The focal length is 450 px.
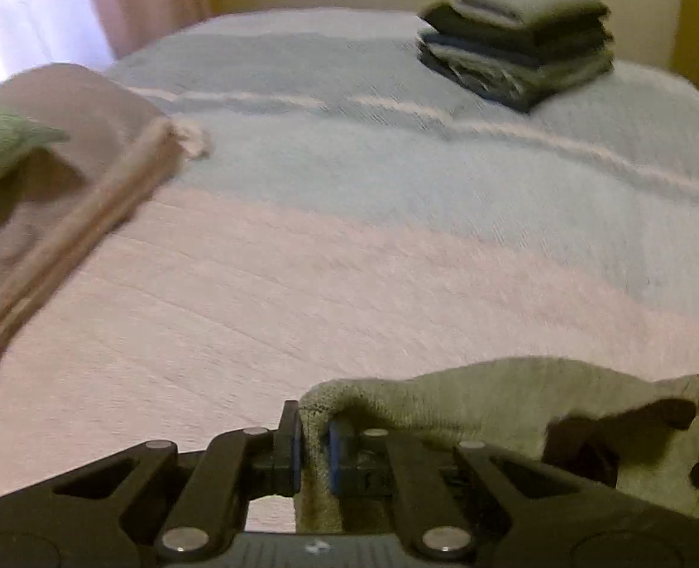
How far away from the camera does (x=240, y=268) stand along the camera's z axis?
381 mm

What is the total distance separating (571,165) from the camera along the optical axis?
0.45m

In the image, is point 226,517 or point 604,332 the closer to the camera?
point 226,517

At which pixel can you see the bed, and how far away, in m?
(329, 284), 0.358 m

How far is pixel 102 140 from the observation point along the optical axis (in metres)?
0.47

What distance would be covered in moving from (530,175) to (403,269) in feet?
0.65

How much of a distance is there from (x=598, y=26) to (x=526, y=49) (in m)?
0.22

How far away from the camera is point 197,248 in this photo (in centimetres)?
40.6

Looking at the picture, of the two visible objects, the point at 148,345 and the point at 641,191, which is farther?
the point at 641,191

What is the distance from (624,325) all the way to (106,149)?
58.7 cm

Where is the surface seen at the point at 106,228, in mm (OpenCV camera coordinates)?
(-286, -71, 463)

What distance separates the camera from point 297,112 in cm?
58.6

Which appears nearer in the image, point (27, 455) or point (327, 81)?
point (27, 455)

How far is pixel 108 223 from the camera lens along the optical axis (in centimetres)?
46.5

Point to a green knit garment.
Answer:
[520,403]

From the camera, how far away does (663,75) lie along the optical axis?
0.70 m

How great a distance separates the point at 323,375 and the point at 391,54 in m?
0.63

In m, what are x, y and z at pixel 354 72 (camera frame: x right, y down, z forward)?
(0.011, -0.345, 0.660)

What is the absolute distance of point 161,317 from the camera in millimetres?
351
